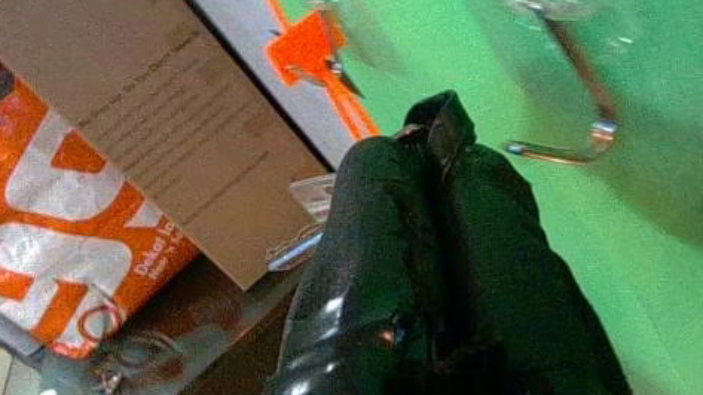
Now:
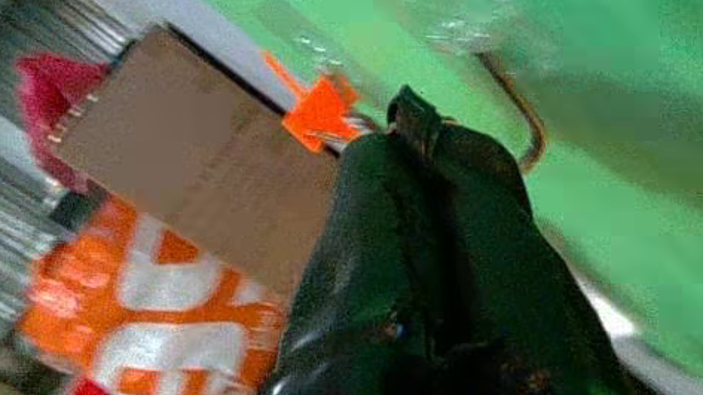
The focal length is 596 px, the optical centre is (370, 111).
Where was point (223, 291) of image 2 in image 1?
[120, 209]
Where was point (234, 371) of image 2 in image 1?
[110, 291]
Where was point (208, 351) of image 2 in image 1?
[90, 266]
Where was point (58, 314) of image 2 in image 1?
out of view
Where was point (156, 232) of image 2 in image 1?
[61, 133]
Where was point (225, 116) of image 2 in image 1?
[163, 31]
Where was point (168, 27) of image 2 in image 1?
out of view
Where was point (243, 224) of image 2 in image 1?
[156, 146]
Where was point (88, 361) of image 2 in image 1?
out of view
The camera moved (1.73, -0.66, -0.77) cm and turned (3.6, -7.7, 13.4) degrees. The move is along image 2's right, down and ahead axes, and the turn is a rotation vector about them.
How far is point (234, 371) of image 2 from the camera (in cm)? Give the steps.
Match in image 1: (110, 291)
Lens distortion: small
Corrected for the turn = (110, 291) rotated by (-3.6, 7.7, -13.4) degrees = (246, 369)
Parallax in x = 246 − 234 = 12 px
Pixels from centre = 246 − 370 = -124 px
Depth = (focal length × move right − pixels from centre × move ahead) ÷ parallax = (596 × 1.73 − (-124) × (-0.77)) ÷ 12 = (1031.08 − 95.48) ÷ 12 = 935.6 ÷ 12 = 78.0 cm
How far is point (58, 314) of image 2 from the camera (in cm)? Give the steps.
Match in image 1: out of view, so can't triangulate
Depth by eye ≈ 74.5 cm
